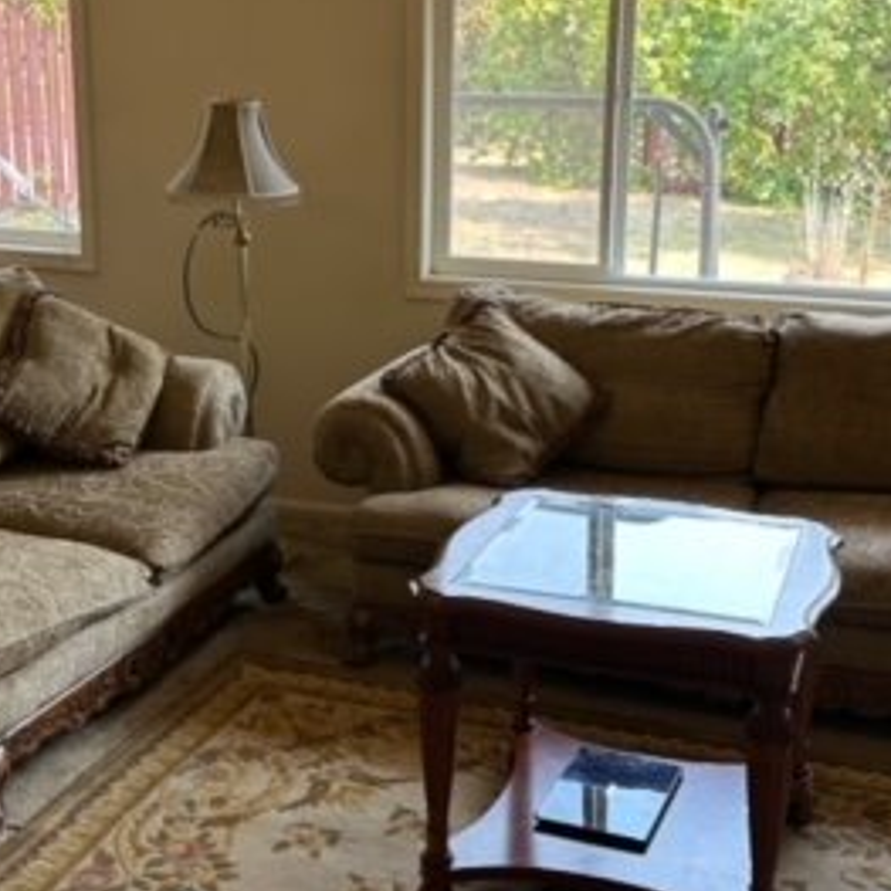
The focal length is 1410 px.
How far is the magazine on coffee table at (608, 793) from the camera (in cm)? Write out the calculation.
Endpoints: (548, 784), (669, 811)
Real size ≈ 23.5 cm
Apparent size = √((669 - 548)² + (811 - 784)²) = 124 px
Distance from the camera = focal length × real size / apparent size = 1410 × 23.5 / 124 = 267.2 cm
